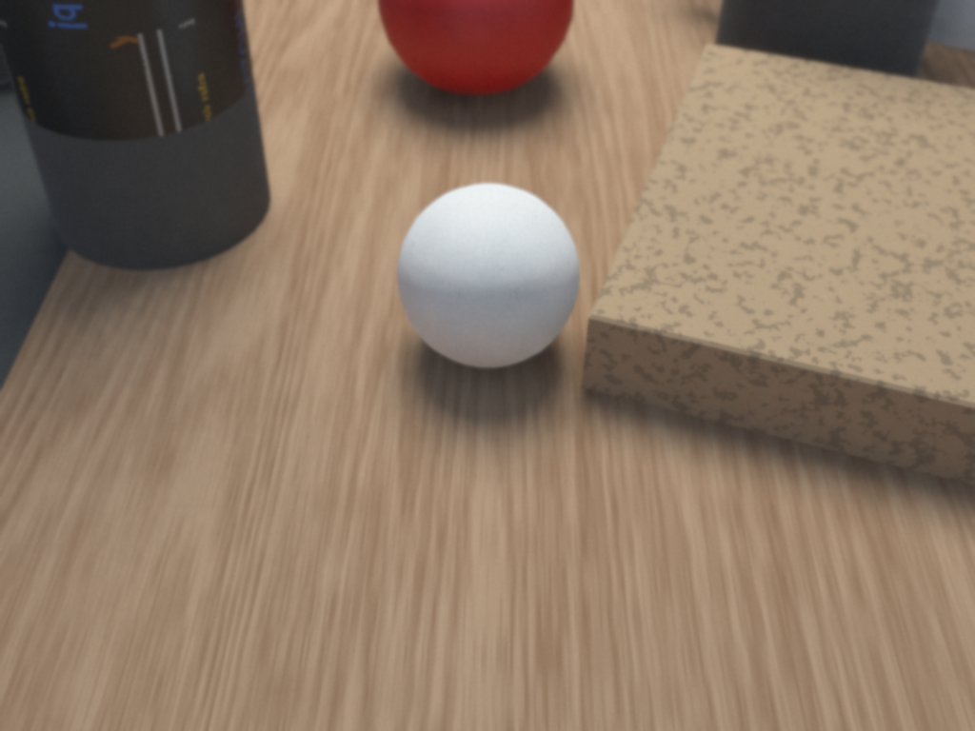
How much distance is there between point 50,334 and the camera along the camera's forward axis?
0.278 metres

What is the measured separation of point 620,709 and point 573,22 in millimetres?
272

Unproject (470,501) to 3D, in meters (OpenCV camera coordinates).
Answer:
(-0.004, 0.029, 0.241)

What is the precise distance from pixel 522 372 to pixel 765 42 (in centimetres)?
15.9

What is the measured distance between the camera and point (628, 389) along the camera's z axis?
261 mm

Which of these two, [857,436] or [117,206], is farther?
[117,206]

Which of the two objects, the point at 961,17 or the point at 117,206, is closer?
the point at 117,206

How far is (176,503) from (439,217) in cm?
8.5

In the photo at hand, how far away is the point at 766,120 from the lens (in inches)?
12.25

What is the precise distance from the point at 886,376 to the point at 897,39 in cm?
15.9

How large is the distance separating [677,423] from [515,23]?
0.455 feet

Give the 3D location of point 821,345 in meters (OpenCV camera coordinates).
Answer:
(0.073, -0.004, 0.244)

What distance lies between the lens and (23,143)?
342 millimetres

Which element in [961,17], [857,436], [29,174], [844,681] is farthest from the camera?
[961,17]

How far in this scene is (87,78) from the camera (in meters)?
0.257

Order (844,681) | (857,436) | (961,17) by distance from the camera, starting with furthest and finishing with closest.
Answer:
(961,17) → (857,436) → (844,681)

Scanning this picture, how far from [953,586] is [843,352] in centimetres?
5.3

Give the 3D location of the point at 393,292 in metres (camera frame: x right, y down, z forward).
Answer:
(-0.024, -0.019, 0.291)

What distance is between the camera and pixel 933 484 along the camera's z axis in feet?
0.808

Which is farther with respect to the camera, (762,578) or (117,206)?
(117,206)

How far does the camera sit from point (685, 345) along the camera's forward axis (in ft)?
0.808

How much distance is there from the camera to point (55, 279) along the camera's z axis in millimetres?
293

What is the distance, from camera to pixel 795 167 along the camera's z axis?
294 millimetres
